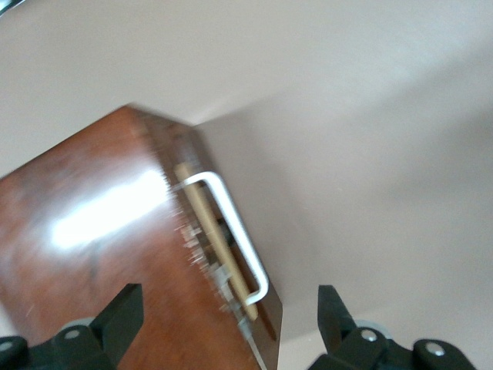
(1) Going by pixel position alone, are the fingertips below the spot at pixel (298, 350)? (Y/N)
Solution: N
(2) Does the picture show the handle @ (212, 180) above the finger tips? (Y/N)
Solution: Y
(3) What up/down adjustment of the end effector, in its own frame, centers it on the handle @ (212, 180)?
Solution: 54 mm up
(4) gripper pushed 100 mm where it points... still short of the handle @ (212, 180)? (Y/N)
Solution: Y
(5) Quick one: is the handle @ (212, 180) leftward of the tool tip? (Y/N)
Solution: Y
